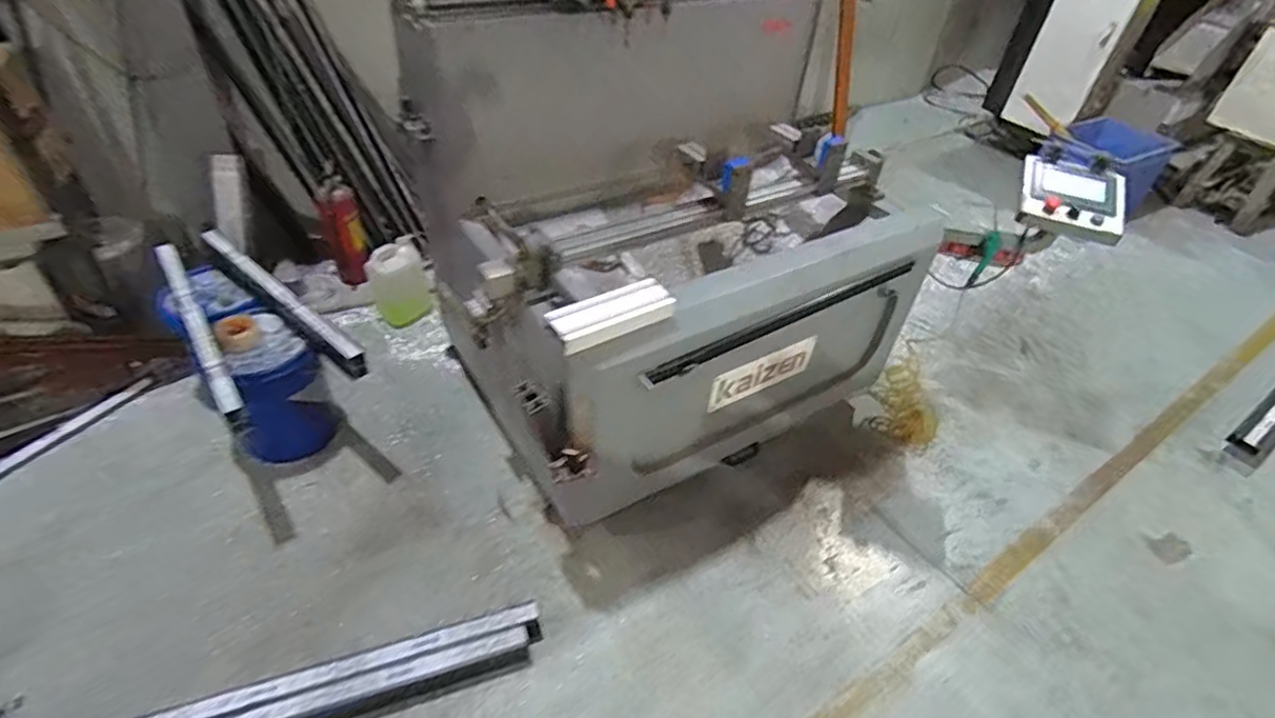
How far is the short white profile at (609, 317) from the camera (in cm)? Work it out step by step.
Opposite edges: (556, 335), (669, 292)
Physical size ≈ 25.6 cm
Size in pixels = √((669 − 556)² + (335 − 292)²) = 121 px
Focal length ≈ 640 px
Distance = focal length × physical size ÷ size in pixels = 640 × 25.6 ÷ 121 = 135.4 cm
